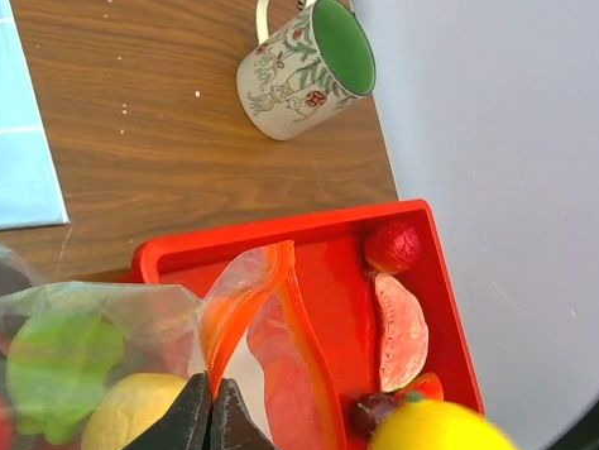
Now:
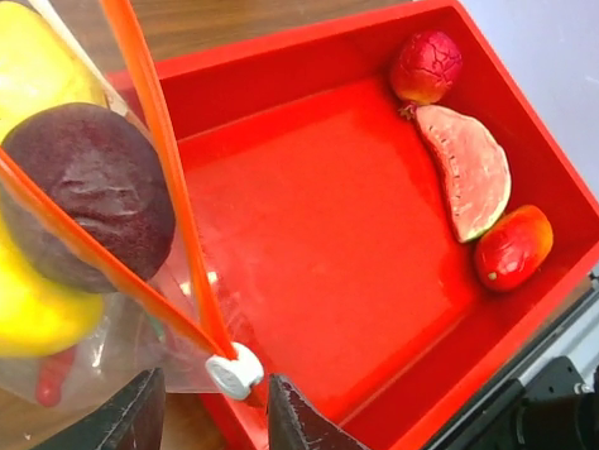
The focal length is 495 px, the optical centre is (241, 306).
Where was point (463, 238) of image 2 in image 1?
[382, 389]
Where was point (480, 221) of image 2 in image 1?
[398, 380]
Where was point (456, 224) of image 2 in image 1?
[381, 376]
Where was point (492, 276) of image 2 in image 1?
hidden
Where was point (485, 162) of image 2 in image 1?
[413, 334]
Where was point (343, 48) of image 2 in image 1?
[344, 226]
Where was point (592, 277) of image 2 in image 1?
hidden
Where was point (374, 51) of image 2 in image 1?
[362, 226]
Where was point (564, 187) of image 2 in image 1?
[460, 371]
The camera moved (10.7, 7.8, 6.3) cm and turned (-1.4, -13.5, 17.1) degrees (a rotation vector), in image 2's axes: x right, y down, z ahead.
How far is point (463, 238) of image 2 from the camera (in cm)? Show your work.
Match in image 1: (382, 389)
Lens distortion: small
With the camera's turn undone = (382, 389) rotated by (1.4, 13.5, -17.1) degrees = (537, 317)
Disparity in y = 317 - 238 = 79 px
Pixels from centre = 317 - 306 = 11 px
Depth = (focal length × move down - pixels from centre × move ahead) / disparity = (495 × 7.8 - 11 × 6.3) / 79 = (3861 - 69.3) / 79 = 3791.7 / 79 = 48.0 cm
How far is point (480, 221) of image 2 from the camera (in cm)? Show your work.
Match in image 1: (398, 380)
Lens distortion: small
With the camera's turn undone = (398, 380) rotated by (1.4, 13.5, -17.1) degrees = (553, 302)
Disparity in y = 302 - 221 = 81 px
Pixels from centre = 302 - 306 = -4 px
Depth = (focal length × move down - pixels from centre × move ahead) / disparity = (495 × 7.8 - (-4) × 6.3) / 81 = (3861 - (-25.2)) / 81 = 3886.2 / 81 = 48.0 cm
